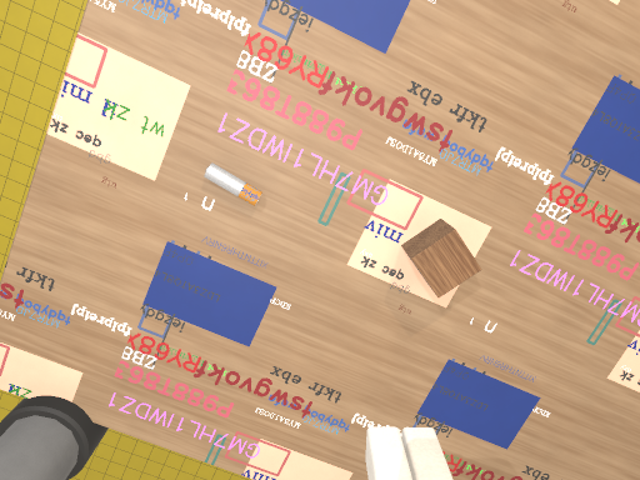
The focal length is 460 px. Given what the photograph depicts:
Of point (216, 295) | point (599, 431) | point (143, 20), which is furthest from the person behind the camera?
point (599, 431)

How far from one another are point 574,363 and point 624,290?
0.09 metres

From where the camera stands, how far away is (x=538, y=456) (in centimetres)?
48.9

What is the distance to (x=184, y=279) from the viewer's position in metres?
0.43

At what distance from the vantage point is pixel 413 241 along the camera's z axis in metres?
0.41

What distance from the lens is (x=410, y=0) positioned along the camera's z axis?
373 mm

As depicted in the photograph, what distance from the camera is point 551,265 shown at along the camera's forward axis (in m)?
0.43

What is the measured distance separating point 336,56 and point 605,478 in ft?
1.71

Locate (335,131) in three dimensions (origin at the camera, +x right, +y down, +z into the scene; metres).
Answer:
(0.014, -0.094, 0.398)

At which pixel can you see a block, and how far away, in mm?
[441, 256], 383 mm

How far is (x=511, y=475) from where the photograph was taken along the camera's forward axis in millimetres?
495

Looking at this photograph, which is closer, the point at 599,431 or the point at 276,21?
the point at 276,21

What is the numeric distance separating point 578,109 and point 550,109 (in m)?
0.02

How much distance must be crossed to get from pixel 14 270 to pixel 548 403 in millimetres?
538

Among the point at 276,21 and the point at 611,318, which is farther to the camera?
the point at 611,318

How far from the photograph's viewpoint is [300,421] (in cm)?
47.0

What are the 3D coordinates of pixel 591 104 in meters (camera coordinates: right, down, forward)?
(0.237, -0.118, 0.398)

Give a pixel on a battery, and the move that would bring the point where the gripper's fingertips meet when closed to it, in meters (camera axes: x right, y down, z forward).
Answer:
(233, 184), offset (-0.101, -0.115, 0.241)

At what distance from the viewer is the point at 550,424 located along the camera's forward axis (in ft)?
1.57
